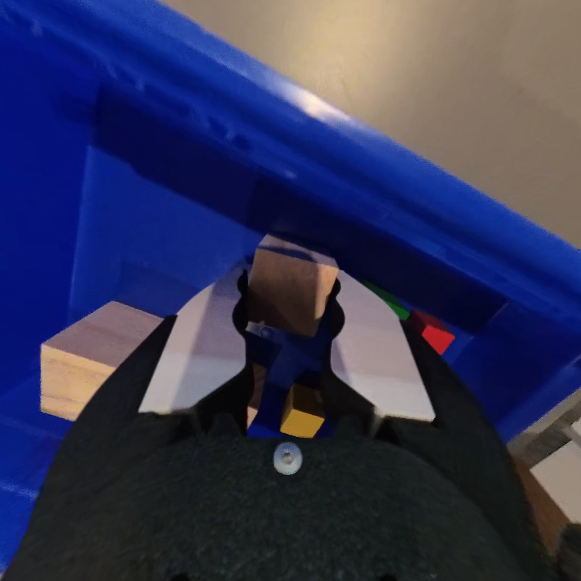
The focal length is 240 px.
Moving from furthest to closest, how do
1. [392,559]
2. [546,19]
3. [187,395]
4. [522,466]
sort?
[522,466], [546,19], [187,395], [392,559]

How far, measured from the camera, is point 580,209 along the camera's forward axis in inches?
5.42

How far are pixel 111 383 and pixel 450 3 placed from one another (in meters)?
0.196

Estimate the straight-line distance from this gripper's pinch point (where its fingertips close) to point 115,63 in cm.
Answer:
10.5

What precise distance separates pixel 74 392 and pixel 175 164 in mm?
136

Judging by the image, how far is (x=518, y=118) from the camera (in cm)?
12.2

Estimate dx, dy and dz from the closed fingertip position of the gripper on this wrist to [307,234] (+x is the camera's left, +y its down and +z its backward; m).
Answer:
(-0.011, -0.024, -0.002)

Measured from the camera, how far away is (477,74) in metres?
0.116

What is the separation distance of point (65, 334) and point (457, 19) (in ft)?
0.794

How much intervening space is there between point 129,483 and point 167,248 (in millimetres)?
132

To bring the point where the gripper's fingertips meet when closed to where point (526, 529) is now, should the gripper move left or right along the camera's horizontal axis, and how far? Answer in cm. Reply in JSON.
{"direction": "right", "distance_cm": 4.4}

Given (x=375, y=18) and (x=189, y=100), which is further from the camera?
(x=375, y=18)

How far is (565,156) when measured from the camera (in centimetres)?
12.8

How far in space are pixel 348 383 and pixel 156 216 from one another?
0.461 feet

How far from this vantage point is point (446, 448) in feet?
0.181

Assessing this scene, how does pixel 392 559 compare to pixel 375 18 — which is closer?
pixel 392 559

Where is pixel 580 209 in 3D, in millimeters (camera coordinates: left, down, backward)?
(-164, -46, -138)

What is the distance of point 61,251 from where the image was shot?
144 mm

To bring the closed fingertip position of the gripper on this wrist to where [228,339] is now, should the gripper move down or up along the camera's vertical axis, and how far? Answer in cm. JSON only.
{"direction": "down", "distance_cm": 2.6}

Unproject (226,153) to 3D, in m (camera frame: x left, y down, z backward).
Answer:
(0.034, -0.073, -0.130)

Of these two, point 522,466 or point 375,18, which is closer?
point 375,18

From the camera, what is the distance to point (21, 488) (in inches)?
5.02

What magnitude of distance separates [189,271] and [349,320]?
112mm

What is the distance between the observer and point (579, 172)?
5.13 inches

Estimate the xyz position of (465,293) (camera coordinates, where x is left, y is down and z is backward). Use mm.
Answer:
(-112, 2, -156)

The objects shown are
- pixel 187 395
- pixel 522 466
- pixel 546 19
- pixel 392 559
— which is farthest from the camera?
pixel 522 466

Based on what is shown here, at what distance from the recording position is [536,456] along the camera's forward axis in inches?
51.28
